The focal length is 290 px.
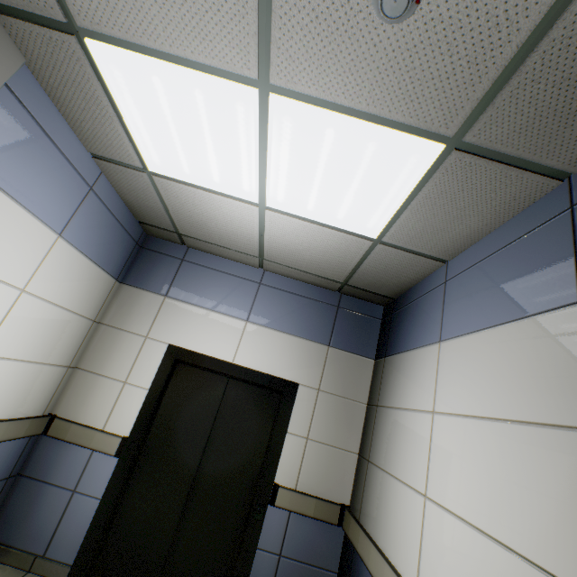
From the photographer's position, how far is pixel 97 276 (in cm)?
296

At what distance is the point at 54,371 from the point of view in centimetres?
276

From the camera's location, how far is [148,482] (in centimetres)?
285

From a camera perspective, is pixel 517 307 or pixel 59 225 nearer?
pixel 517 307

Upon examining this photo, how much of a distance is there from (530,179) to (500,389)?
1099mm

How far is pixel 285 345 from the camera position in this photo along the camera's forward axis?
332 centimetres

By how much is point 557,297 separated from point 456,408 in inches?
33.2

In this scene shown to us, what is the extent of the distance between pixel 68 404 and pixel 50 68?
287 cm

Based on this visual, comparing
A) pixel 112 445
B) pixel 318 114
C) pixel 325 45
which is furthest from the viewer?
pixel 112 445

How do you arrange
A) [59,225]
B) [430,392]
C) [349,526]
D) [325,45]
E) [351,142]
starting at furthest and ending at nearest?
[349,526] > [59,225] > [430,392] > [351,142] > [325,45]

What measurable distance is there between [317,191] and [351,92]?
727mm

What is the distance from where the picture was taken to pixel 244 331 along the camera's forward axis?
3332mm

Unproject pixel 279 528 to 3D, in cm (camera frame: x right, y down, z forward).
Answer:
(-8, 228, 273)

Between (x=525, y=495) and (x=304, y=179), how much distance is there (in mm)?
1981

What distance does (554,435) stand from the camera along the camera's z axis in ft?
3.77

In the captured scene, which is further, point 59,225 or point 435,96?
point 59,225

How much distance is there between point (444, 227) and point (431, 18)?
49.4 inches

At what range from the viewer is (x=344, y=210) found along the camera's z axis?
2146 millimetres

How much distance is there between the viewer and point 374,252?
255 centimetres

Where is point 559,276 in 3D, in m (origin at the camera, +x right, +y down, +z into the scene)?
(1.26, -0.06, 1.34)

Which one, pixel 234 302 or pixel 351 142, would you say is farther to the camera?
pixel 234 302

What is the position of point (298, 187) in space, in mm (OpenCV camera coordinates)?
(74, -722, 2055)

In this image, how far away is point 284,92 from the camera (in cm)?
147
